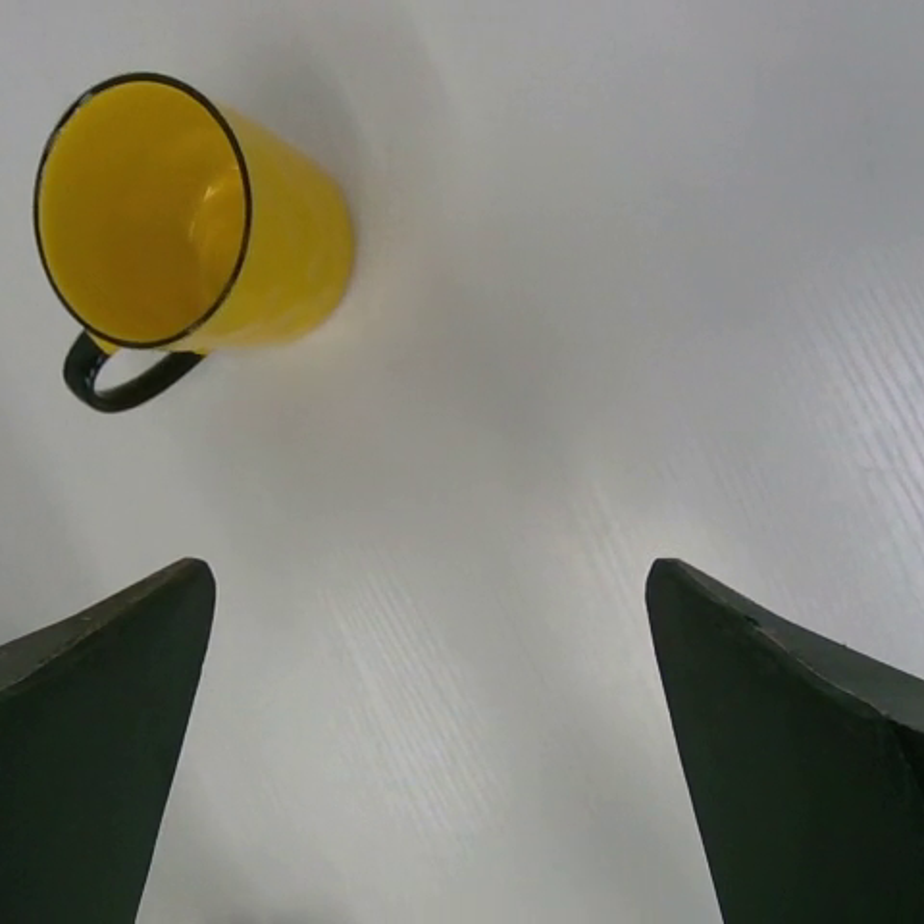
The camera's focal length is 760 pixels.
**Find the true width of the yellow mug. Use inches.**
4.1

